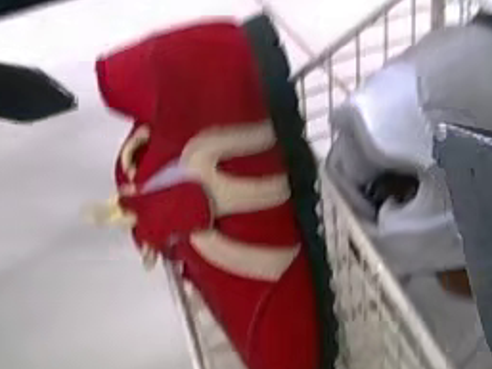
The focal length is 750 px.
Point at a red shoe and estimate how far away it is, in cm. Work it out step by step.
Location: (213, 173)
Edge pixels: (192, 27), (244, 362)
Span in the image = sqrt((244 - 192)^2 + (362 - 27)^2) = 339 px
Physical span ≈ 12.5 cm
Distance from the camera = focal length * physical span / span in the image = 750 * 12.5 / 339 = 27.7 cm
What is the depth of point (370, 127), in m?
0.26
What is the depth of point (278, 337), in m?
0.27
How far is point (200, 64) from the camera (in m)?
0.25
